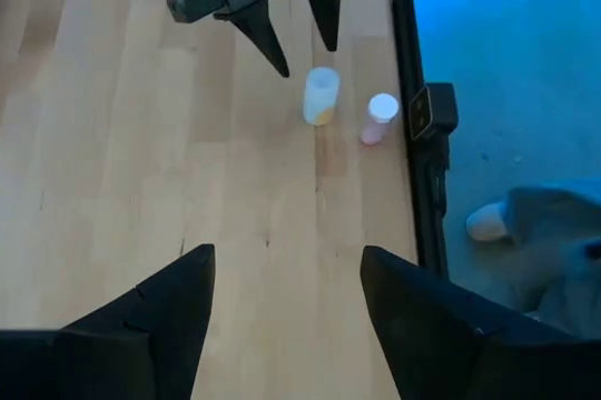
<question>Would moving the gripper 40 centimeters in its pointing direction leave it still before the pink bottle at column 382, row 103?</question>
<answer>no</answer>
<question>Along the direction of approach, how far does the white bottle at column 323, row 77 lie ahead of the tips?</question>
<answer>27.0 centimeters</answer>
<question>Gripper needs to go left or right to reach the pink bottle at column 382, row 103?</question>
<answer>right</answer>
<question>Report the white bottle at column 323, row 77's offset above or below the gripper's aim line in the gripper's own frame.</question>
<answer>up 5.1 centimeters</answer>
<question>how far sideways is the white bottle at column 323, row 77 from the tool tip</question>
<answer>right 5.3 centimeters</answer>
